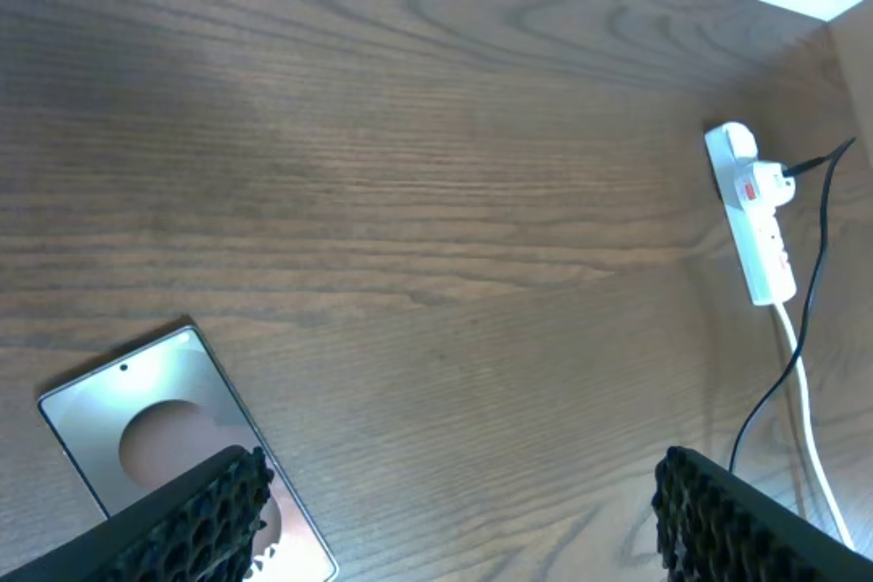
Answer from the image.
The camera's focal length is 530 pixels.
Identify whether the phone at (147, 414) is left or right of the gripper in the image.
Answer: left
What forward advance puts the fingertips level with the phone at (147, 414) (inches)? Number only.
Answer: 5.7
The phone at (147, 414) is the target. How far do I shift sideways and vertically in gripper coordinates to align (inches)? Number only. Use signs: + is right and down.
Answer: (-6.5, 4.2)
